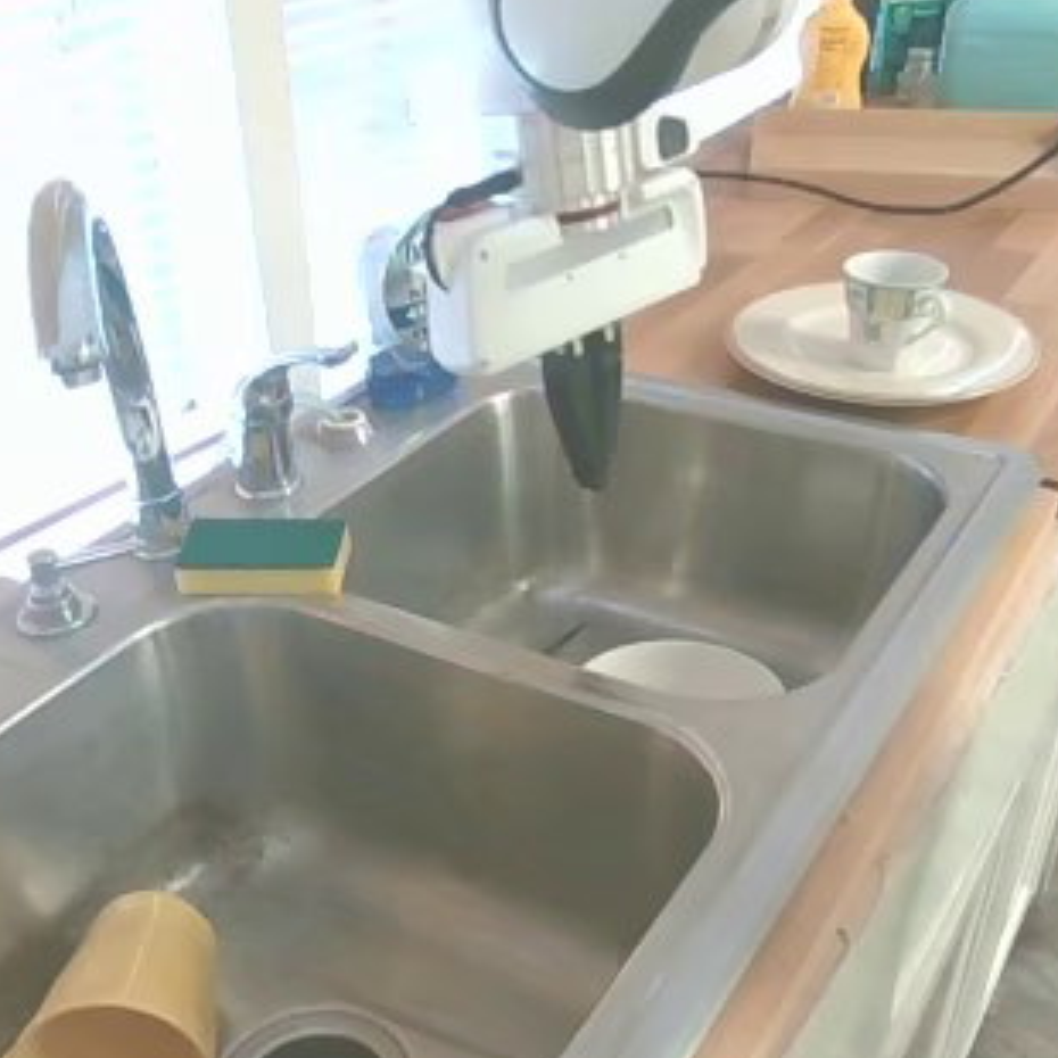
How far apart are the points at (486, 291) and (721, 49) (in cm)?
16.7
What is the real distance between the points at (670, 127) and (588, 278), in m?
0.093
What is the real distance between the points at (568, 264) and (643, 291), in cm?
6.5
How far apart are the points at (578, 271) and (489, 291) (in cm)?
6.8
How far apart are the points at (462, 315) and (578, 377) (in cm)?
10.0
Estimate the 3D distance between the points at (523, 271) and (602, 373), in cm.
9.4
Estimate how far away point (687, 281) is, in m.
0.814
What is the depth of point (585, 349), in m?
0.775
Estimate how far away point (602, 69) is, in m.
0.573
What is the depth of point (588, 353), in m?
0.777
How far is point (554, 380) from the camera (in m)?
0.787
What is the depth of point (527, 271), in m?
0.722
